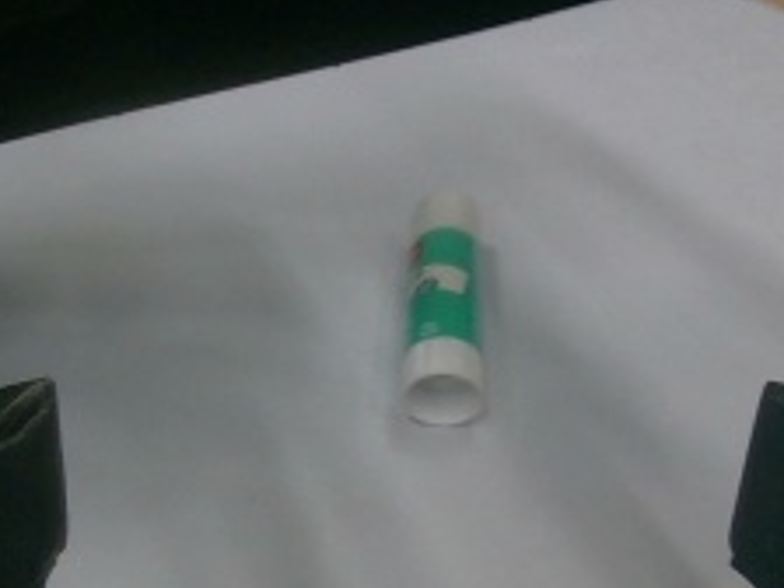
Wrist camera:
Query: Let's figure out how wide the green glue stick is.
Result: 2.1 cm
